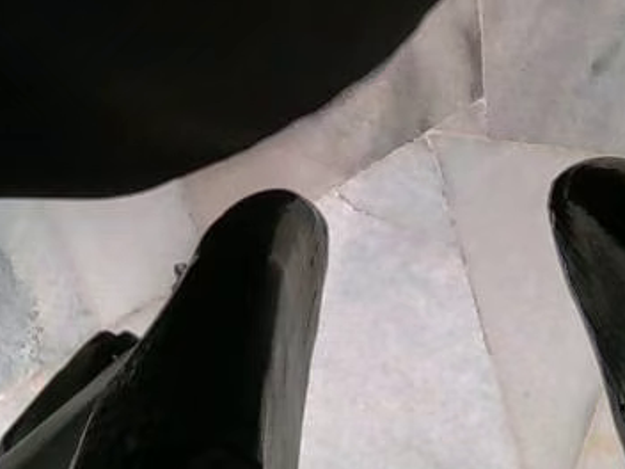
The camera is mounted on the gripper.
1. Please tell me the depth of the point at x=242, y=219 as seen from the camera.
The point at x=242, y=219 sits 8.9 cm from the camera.
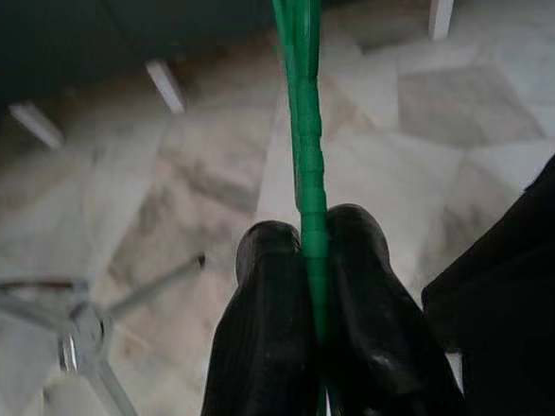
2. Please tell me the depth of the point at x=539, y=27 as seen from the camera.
The point at x=539, y=27 sits 96.3 cm from the camera.
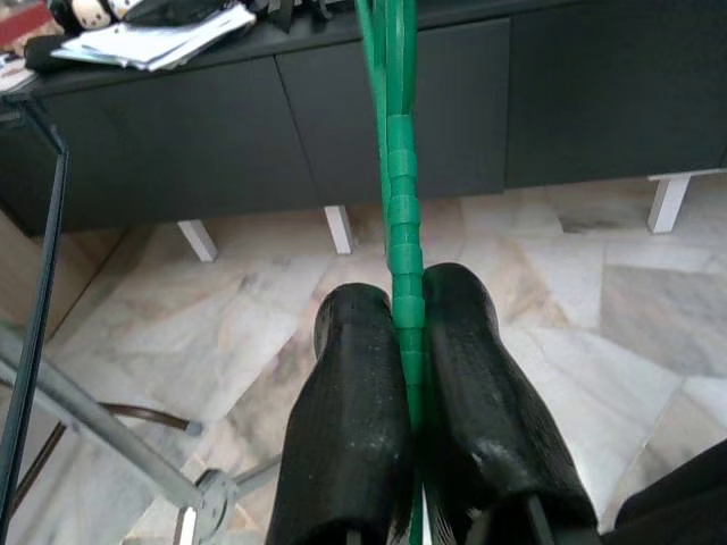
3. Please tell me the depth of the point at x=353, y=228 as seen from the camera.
The point at x=353, y=228 sits 125.9 cm from the camera.
